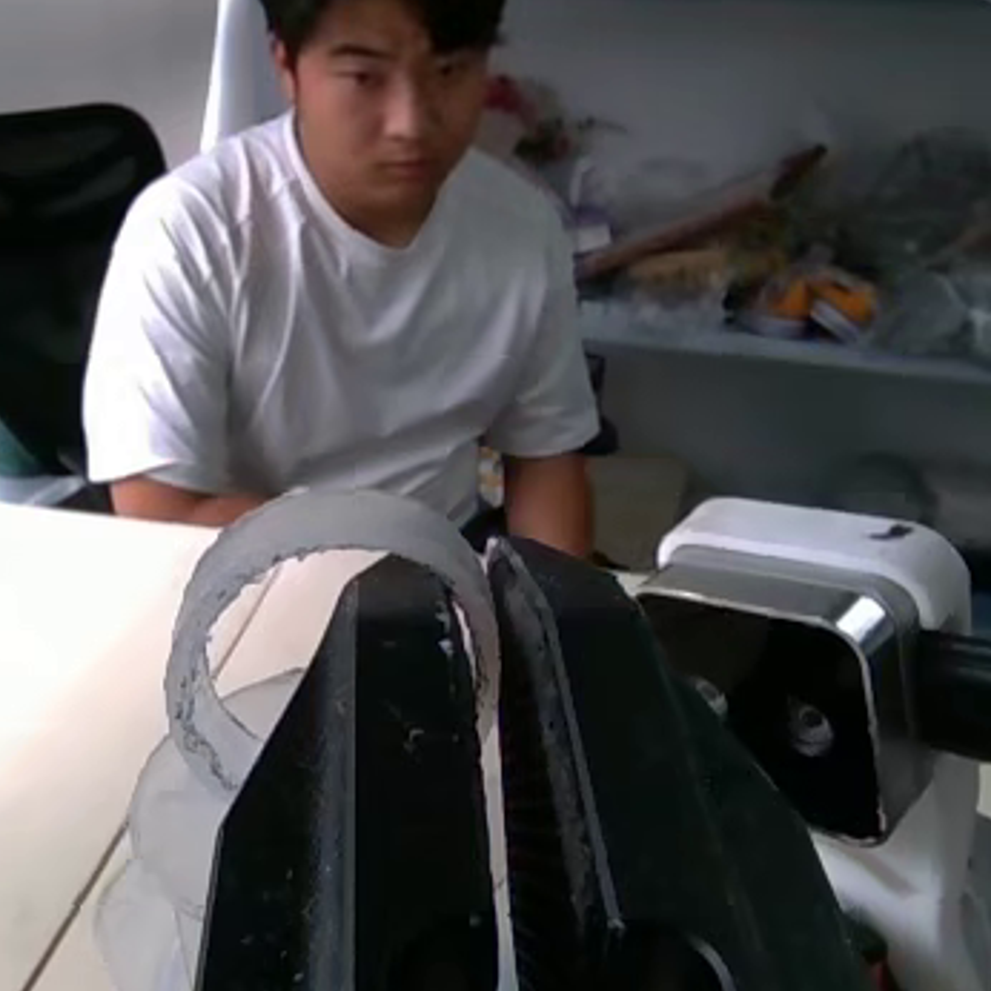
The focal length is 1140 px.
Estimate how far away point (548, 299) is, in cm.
108.1
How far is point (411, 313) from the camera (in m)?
1.022
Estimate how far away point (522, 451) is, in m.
1.163
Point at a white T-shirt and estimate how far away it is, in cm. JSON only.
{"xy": [282, 350], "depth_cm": 98.6}
